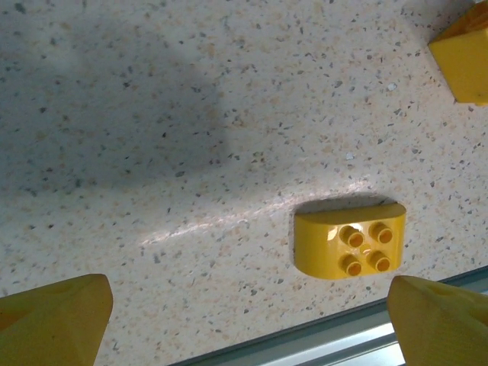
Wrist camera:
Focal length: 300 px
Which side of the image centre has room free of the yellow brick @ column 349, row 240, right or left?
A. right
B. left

B. left

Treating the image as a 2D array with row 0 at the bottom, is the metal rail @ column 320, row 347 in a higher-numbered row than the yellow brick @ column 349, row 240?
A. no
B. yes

A. no

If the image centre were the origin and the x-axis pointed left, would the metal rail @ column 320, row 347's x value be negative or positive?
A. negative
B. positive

A. negative

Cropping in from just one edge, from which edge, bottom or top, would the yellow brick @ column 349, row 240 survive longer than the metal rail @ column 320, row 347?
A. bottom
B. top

A. bottom

